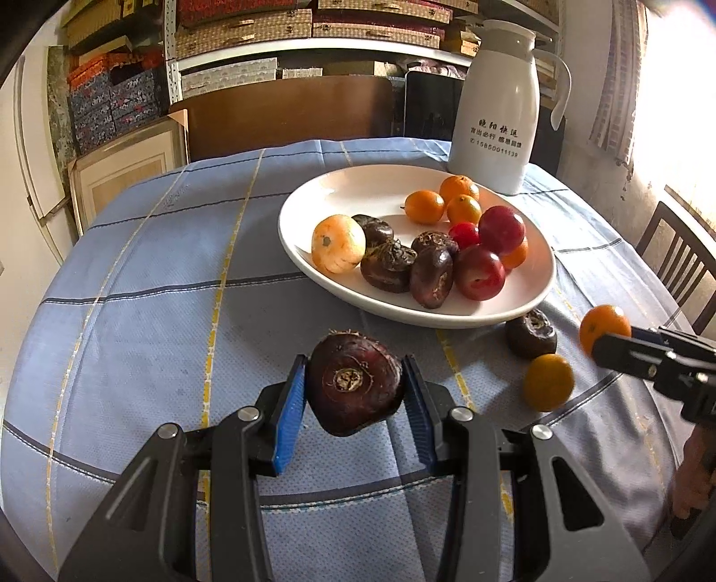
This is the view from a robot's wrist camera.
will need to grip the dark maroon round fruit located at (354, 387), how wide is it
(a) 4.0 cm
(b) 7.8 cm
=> (a)
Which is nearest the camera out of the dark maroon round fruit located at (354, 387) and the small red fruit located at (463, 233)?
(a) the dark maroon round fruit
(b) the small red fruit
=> (a)
